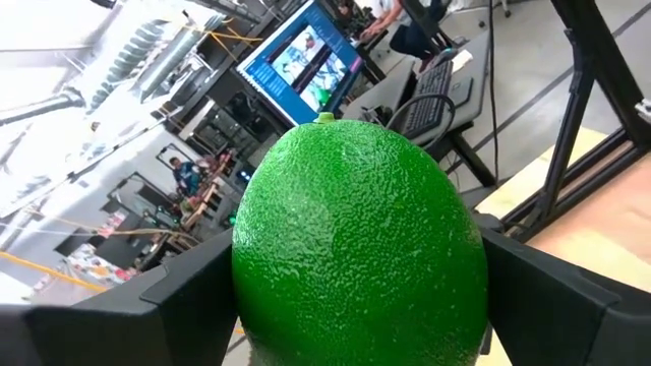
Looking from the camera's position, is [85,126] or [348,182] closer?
[348,182]

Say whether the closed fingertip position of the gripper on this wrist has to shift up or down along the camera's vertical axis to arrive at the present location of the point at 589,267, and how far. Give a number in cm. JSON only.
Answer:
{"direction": "down", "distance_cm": 11.8}

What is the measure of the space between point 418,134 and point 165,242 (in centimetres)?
408.9

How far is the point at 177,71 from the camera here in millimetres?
4921

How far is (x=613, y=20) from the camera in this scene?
7.620ft

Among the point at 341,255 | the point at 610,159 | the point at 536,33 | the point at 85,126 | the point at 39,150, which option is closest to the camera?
the point at 341,255

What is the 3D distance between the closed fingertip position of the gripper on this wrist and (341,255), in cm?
4.0

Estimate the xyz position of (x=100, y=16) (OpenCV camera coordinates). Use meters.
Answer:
(-2.430, -1.806, 3.472)

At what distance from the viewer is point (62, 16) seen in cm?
310.6

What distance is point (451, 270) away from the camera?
0.073 meters

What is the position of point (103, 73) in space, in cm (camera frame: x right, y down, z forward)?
(-258.4, -129.1, 374.5)

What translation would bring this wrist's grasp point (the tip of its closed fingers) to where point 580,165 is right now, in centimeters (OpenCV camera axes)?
(50.6, -6.2, 55.7)

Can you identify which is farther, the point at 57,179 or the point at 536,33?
the point at 57,179

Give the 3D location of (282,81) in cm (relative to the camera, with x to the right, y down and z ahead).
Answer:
(-17.9, -40.6, 128.3)

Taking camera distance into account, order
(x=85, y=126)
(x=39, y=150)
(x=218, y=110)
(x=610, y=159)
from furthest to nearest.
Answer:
(x=218, y=110) > (x=85, y=126) > (x=39, y=150) > (x=610, y=159)

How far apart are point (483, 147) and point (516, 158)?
0.312 m

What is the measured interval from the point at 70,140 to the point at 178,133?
136.2cm

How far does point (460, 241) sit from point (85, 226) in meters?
5.283

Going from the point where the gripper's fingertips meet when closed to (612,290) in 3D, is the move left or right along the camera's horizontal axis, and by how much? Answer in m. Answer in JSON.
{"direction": "right", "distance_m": 0.045}

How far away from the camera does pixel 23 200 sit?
3956mm

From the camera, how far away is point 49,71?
11.430 ft

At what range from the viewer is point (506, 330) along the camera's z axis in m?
0.087

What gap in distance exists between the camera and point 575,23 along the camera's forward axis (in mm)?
515

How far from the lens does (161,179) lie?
4.905 metres

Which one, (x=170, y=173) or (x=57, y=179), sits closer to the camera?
(x=57, y=179)

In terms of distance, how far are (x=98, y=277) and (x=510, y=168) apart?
14.872 feet

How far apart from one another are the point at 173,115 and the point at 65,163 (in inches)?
60.28
